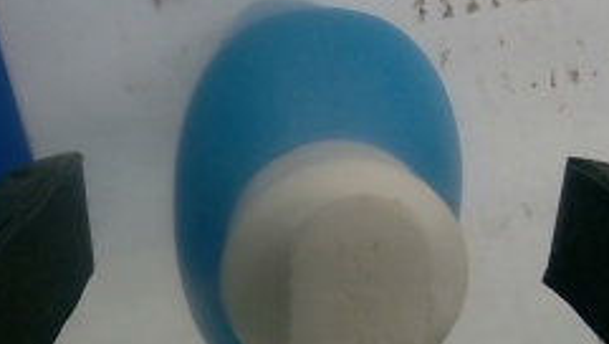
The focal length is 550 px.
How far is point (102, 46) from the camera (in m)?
0.247
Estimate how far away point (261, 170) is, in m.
0.079
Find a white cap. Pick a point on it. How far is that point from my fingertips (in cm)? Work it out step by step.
Where the fingertips would meet: at (310, 178), depth ≈ 11.4 cm
White cap: at (347, 251), depth ≈ 6.2 cm
Ahead = object depth - fingertip depth = 6.2 - 11.4 = -5.2 cm
Right of the fingertips ≈ 0.0 cm
Down from the fingertips ≈ 0.5 cm
Straight-line distance = sqrt(ahead^2 + right^2 + down^2) = sqrt((-5.2)^2 + 0.0^2 + 0.5^2) = 5.2 cm
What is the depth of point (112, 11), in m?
0.244
